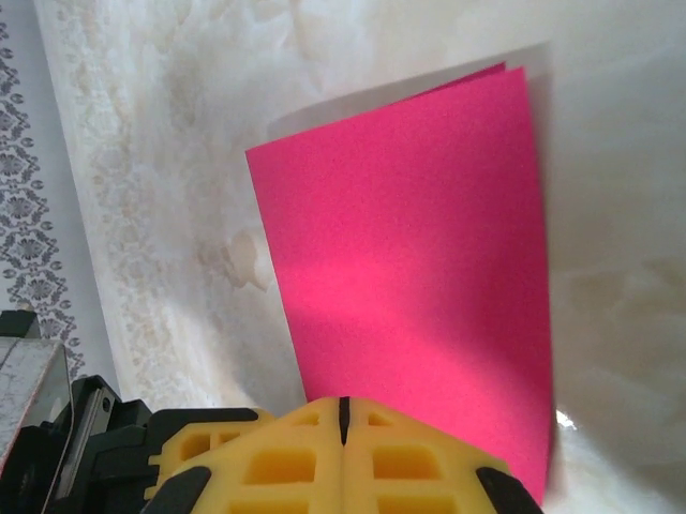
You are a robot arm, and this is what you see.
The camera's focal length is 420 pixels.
sideways move to the paper @ (401, 209) (mm; use signs: + is right): +14
forward reach from the fingertips to the paper @ (401, 209) (mm): 34
Wrist image vertical direction from the gripper axis for the paper @ (401, 209): up
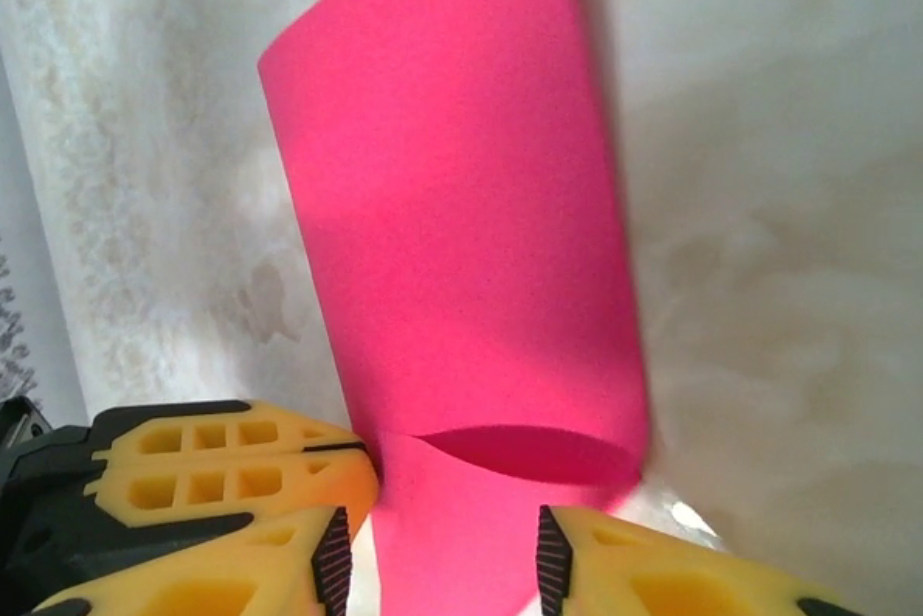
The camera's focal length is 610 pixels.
forward reach from the fingertips to the pink paper @ (435, 107) (mm): 54
Wrist image vertical direction from the gripper axis for the pink paper @ (435, 107): up
